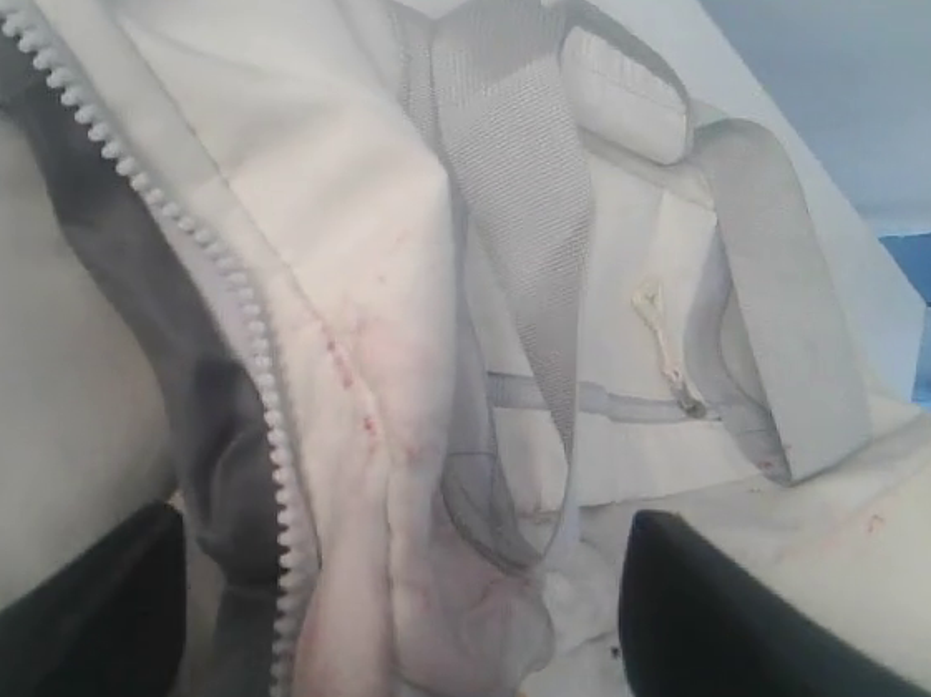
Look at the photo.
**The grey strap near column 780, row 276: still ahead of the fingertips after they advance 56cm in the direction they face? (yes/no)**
No.

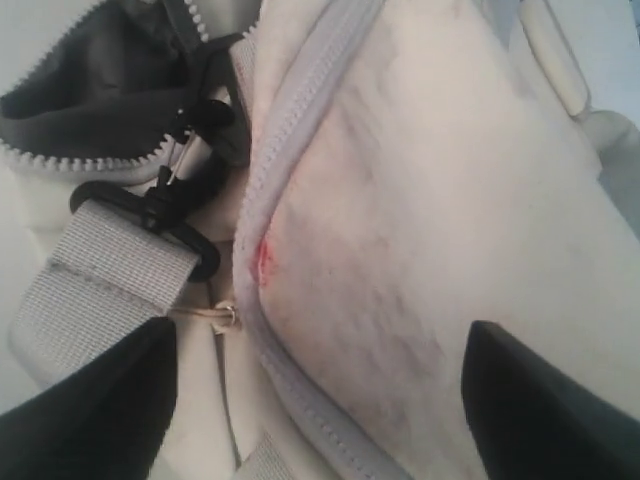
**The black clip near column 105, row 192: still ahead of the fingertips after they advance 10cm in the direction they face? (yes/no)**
No.

